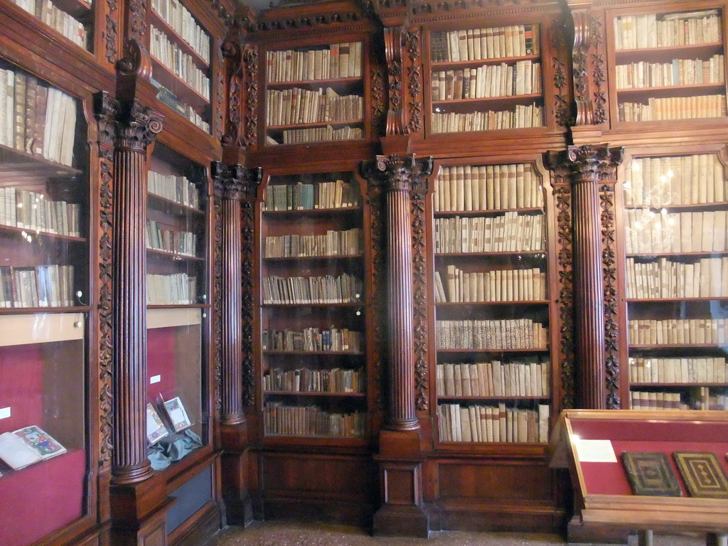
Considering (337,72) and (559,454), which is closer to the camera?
(559,454)

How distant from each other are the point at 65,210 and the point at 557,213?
9.65ft

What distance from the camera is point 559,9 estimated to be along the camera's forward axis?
11.5ft

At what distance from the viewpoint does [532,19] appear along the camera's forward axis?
11.7ft

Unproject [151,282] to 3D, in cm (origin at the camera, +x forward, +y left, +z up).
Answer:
(290, 122, -5)

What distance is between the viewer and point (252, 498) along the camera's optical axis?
3.67m

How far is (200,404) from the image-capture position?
339cm

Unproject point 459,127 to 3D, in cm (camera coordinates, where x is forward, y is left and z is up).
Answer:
(364, -68, 104)

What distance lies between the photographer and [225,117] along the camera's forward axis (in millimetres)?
3732

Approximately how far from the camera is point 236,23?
3748 millimetres

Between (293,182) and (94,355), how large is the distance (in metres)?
1.92

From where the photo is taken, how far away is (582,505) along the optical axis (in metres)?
1.64

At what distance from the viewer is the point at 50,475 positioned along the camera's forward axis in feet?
7.20

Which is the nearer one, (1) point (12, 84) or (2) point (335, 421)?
(1) point (12, 84)

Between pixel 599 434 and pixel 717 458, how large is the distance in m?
0.37

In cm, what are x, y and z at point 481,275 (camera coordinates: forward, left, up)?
(356, -83, -2)

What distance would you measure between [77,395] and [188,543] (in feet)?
4.33

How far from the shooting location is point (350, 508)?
11.8 ft

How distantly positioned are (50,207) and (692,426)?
2.77m

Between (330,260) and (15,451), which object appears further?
(330,260)

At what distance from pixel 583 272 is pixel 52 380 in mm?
3084
